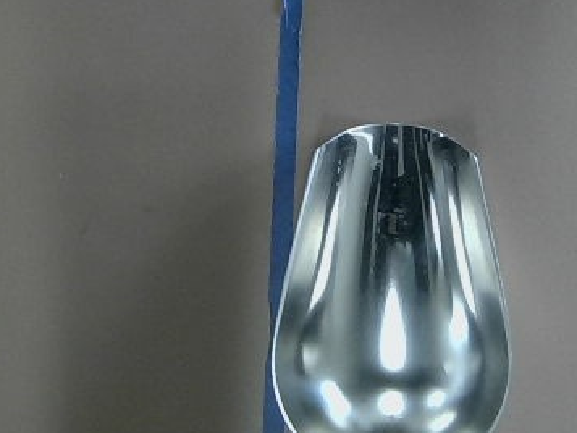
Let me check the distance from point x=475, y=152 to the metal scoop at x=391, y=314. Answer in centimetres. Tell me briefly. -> The estimated distance from the metal scoop at x=391, y=314 to point x=475, y=152 is 8.2 centimetres.
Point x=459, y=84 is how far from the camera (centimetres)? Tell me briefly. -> Seen from the camera, point x=459, y=84 lies at a depth of 33.0 centimetres.
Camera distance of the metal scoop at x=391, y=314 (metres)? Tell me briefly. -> Seen from the camera, the metal scoop at x=391, y=314 lies at a depth of 0.322 metres.
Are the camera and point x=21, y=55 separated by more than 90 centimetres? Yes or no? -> No
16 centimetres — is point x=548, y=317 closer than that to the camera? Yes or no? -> No
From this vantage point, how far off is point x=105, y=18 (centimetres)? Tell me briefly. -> In this image, the depth of point x=105, y=18 is roughly 34.5 centimetres.
